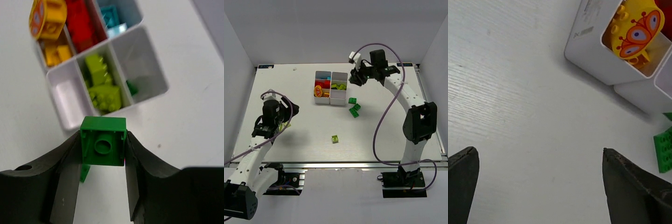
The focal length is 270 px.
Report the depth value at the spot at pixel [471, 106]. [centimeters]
28.3
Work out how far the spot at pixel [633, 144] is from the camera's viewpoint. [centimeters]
42.0
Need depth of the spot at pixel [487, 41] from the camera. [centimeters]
29.8
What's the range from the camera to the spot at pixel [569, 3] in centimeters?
36.9
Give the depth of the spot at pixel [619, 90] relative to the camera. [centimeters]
39.4
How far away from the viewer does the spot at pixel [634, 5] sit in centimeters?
28.2
